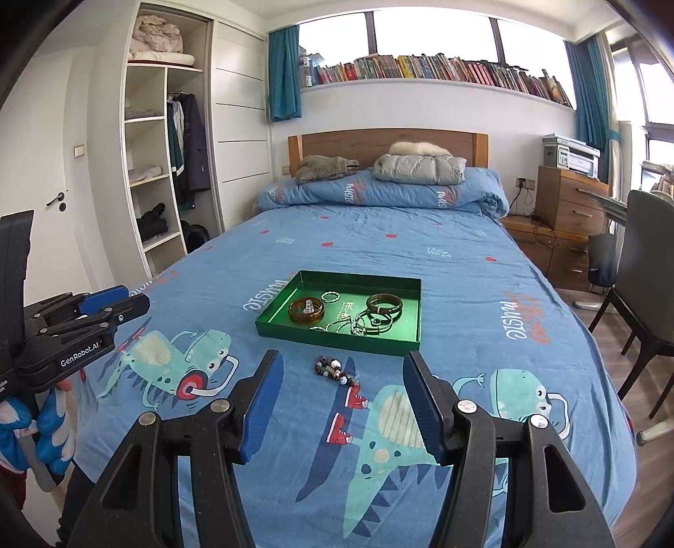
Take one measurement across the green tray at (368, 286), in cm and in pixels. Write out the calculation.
Real span ≈ 31.2 cm
Edges: (267, 306), (420, 318)
Span in pixels = √((420 - 267)² + (318 - 306)²) = 153 px
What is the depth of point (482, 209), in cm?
132.0
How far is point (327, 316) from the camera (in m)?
0.521
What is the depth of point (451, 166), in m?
1.278
